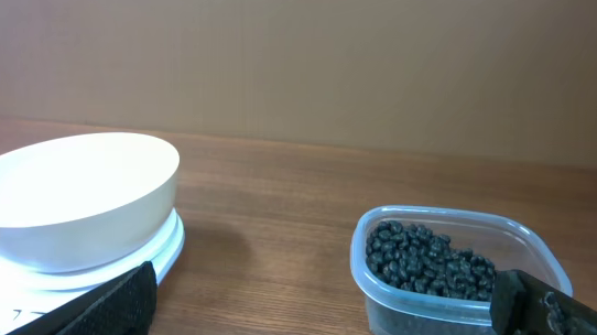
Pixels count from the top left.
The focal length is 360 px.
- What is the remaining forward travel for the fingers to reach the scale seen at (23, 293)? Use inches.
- I'd say 5.4 inches.
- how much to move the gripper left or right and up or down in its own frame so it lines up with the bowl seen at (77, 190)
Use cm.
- To line the gripper up with the bowl seen at (77, 190) in its own frame, it should move 26.4 centimetres to the left and 11.5 centimetres down.
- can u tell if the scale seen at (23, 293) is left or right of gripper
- Left, I think.
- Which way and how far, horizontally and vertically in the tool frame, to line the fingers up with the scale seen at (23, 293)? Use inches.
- Shift 9.7 inches to the left and 5.8 inches down.
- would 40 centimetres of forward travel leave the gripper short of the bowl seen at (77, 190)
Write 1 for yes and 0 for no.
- 0
